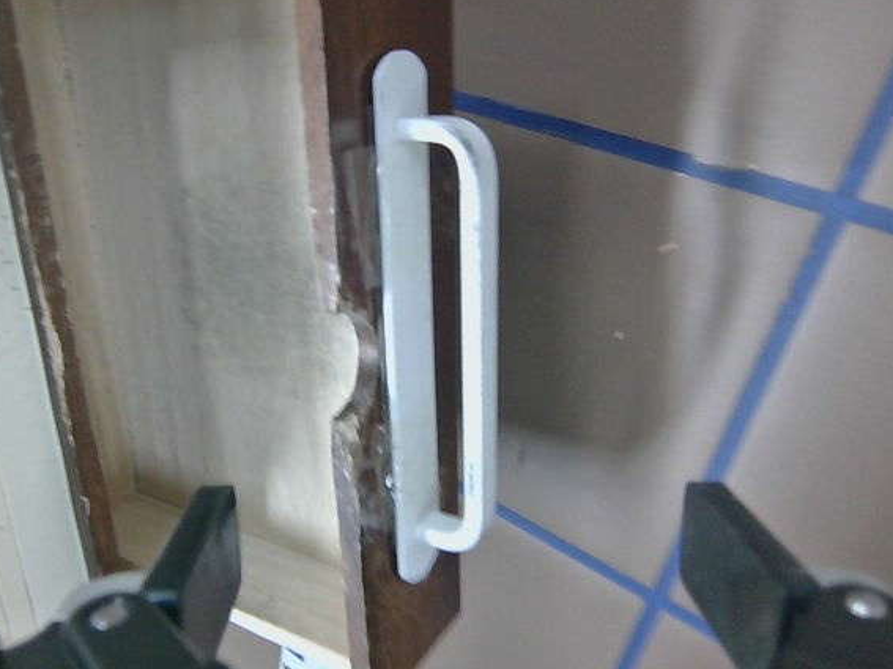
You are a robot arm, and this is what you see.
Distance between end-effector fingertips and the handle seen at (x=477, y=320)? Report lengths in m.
0.090 m

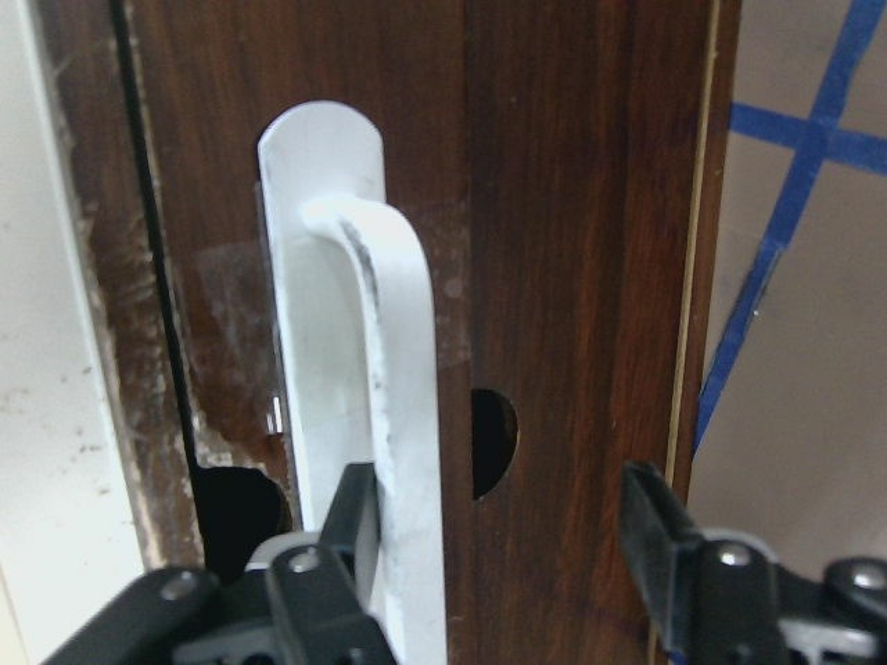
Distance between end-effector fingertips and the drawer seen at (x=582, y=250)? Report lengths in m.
0.084 m

